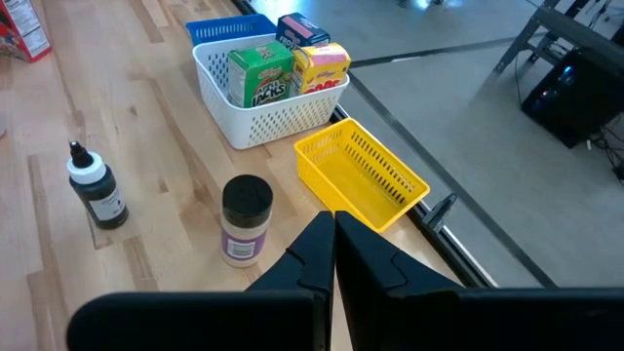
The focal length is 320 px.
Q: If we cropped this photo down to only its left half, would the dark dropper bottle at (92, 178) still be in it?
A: Yes.
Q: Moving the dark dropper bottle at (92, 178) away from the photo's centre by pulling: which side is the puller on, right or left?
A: Left.
